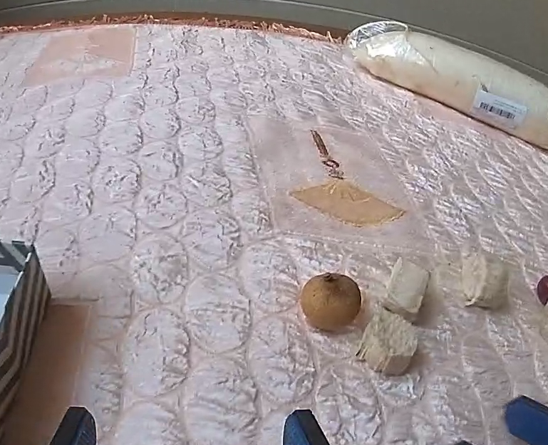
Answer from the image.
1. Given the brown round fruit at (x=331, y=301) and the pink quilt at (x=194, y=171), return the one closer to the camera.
brown round fruit
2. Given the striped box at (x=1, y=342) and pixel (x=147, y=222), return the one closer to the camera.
striped box at (x=1, y=342)
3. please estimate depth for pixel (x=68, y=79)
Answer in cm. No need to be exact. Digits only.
35
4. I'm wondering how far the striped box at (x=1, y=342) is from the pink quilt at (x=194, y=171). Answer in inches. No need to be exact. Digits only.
7
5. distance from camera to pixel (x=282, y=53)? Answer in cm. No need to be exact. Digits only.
45
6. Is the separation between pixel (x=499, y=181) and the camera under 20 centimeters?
no
